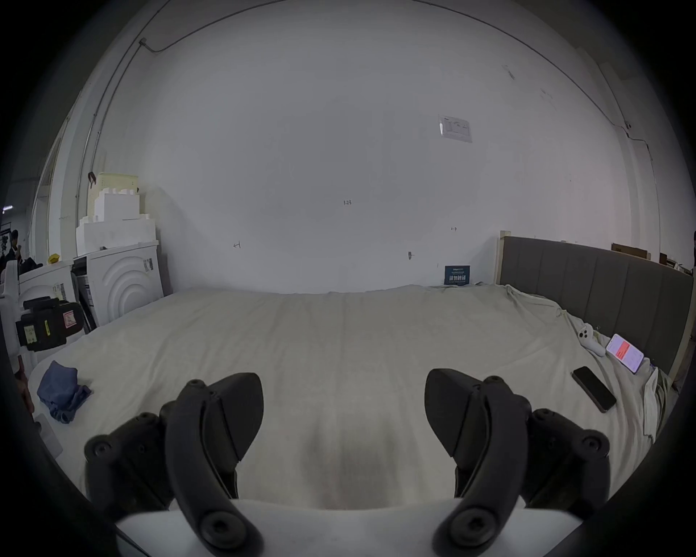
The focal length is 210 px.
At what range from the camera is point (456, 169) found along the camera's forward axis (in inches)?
38.81

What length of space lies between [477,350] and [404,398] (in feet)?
0.870

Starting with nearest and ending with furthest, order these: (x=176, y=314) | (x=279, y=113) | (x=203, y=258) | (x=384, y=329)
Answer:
1. (x=384, y=329)
2. (x=176, y=314)
3. (x=279, y=113)
4. (x=203, y=258)

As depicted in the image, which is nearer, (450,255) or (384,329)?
(384,329)

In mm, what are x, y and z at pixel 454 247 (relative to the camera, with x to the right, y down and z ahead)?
(614, -181, 1088)

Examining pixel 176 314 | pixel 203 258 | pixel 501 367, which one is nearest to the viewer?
pixel 501 367

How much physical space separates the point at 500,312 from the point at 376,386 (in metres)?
0.595

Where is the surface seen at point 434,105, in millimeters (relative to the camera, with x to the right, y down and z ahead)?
(525, -1054, 889)

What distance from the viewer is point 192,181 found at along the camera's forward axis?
0.967 meters

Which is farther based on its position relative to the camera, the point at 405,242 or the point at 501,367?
the point at 405,242

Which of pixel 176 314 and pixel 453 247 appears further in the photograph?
pixel 453 247

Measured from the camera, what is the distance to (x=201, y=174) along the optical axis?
0.960 metres

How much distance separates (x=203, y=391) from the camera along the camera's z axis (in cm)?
6.2

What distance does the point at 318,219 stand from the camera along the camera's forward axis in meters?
1.047

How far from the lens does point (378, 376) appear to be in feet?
1.329

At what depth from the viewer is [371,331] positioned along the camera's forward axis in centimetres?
60.7

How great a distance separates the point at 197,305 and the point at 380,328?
818mm

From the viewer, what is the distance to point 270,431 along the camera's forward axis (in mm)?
260

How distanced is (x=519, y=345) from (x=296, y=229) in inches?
42.57

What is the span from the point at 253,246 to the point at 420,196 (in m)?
0.966

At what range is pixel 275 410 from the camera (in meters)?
0.307

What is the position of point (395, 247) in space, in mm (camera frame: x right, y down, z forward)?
(253, -169, 1086)

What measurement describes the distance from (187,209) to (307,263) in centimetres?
88.3
